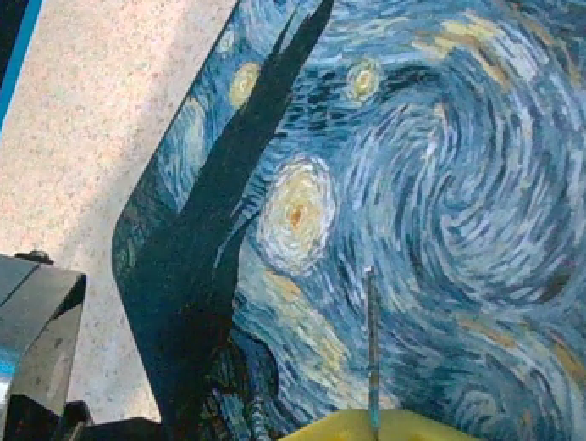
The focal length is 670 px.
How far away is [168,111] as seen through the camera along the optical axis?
0.349 meters

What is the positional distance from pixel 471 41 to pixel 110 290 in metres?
0.292

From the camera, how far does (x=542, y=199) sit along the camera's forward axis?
0.089 m

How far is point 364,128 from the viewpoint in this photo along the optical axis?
11.8 centimetres

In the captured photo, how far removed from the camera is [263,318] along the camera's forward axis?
0.433 feet

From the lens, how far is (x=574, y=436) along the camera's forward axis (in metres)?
0.078

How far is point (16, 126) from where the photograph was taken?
54.5cm

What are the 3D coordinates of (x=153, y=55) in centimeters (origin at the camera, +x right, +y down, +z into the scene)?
(-7.7, -9.2, 37.7)

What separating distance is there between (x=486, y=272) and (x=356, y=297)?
0.026 m

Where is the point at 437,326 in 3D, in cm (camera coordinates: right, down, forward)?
(2.2, 1.6, 9.9)

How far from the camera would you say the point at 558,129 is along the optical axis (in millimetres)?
88

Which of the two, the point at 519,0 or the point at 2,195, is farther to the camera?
the point at 2,195

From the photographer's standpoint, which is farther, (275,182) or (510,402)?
(275,182)

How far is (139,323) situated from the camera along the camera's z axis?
0.172 m

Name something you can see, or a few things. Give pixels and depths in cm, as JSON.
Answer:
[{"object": "swirl-printed case", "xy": [537, 177], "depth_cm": 9.0}, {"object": "key", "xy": [375, 346], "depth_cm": 10.4}]

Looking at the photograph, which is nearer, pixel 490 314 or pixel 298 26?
pixel 490 314

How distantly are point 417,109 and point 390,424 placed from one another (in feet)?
0.170
